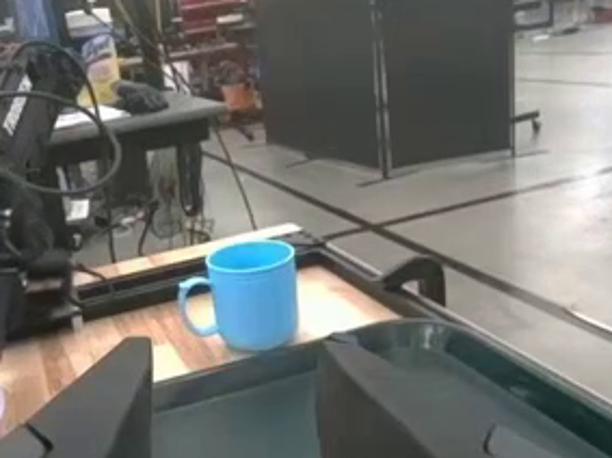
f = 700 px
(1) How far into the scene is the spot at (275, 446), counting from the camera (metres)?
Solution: Approx. 0.539 metres.
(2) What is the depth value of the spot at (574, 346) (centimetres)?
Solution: Approx. 244.2 centimetres.
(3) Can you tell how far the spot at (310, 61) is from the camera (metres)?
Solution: Approx. 4.597 metres.
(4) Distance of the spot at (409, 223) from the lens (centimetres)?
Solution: Approx. 360.9 centimetres.
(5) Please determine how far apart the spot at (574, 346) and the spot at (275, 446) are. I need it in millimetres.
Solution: Approx. 2100 millimetres.
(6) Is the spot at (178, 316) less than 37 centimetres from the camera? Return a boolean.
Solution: False
